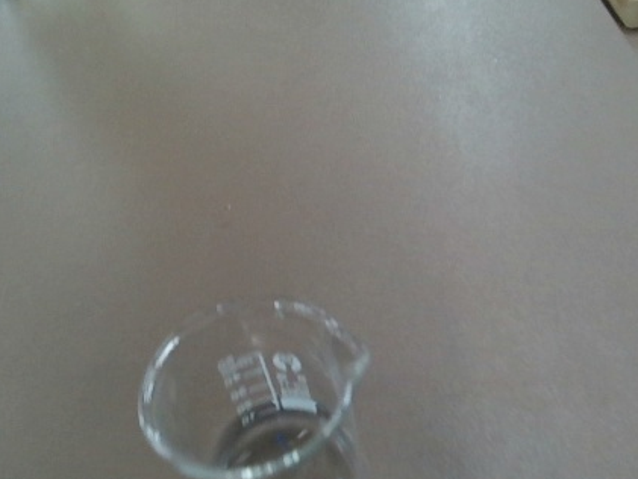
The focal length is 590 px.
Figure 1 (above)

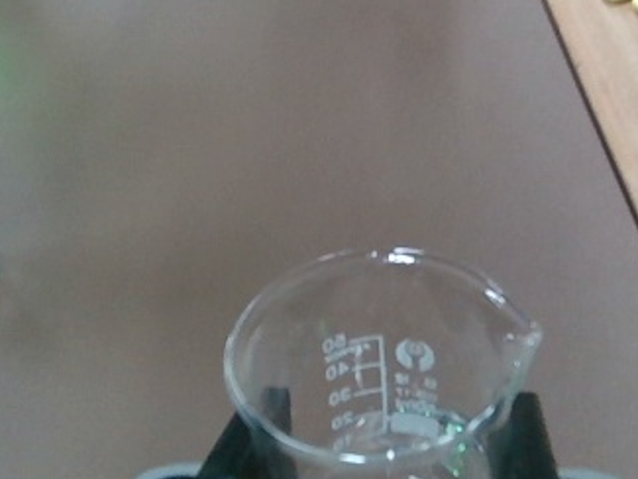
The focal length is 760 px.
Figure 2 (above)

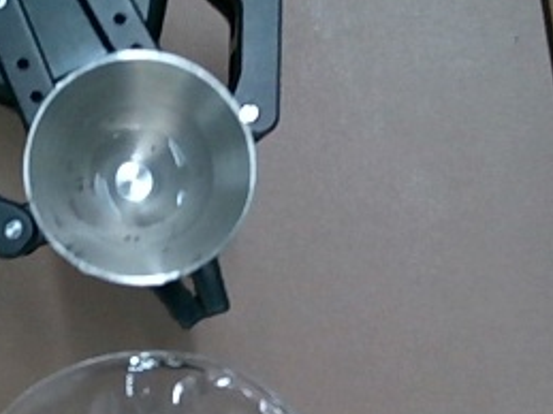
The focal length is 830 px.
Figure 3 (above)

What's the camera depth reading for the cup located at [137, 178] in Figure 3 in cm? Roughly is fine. Approximately 17 centimeters.
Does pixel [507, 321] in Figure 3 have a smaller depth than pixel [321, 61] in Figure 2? Yes.
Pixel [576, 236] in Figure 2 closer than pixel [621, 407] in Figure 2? No.
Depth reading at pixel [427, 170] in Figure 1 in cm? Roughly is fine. Approximately 27 centimeters.
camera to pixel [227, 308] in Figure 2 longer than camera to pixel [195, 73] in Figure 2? No.
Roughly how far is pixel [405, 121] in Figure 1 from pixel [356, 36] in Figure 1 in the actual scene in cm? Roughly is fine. Approximately 11 centimeters.
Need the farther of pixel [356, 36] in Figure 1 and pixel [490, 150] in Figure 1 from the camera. Pixel [356, 36] in Figure 1.
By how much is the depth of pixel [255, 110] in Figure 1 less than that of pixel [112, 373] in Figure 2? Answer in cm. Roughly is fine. 14 centimeters.
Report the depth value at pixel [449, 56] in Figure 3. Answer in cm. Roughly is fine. Approximately 32 centimeters.
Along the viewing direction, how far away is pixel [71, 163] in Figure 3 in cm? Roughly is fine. Approximately 16 centimeters.
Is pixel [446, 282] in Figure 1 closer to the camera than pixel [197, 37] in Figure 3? Yes.
